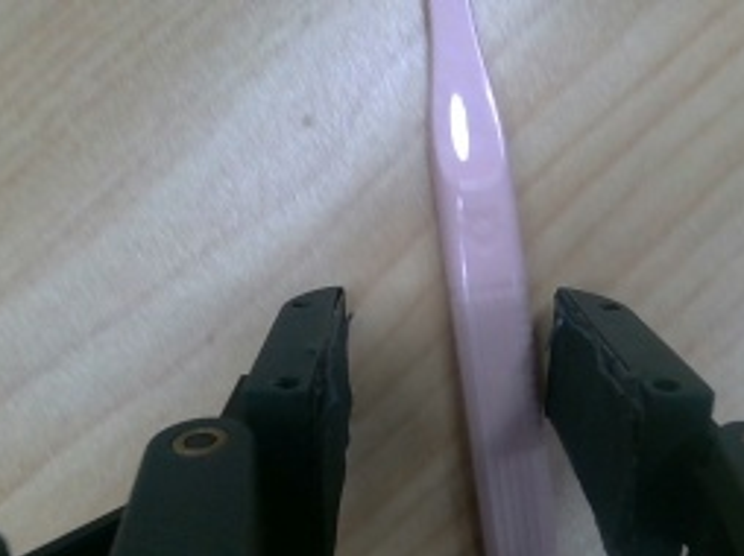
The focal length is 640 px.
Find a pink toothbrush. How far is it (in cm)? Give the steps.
Location: (490, 364)
Edges: (459, 356), (531, 346)
Size in pixels = sqrt((531 - 459)^2 + (356 - 346)^2) = 73 px
Real size ≈ 1.2 cm
Distance from the camera = focal length * real size / size in pixels = 640 * 1.2 / 73 = 10.5 cm
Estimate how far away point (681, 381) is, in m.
0.07
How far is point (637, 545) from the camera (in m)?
0.08
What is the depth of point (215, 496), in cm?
6.3
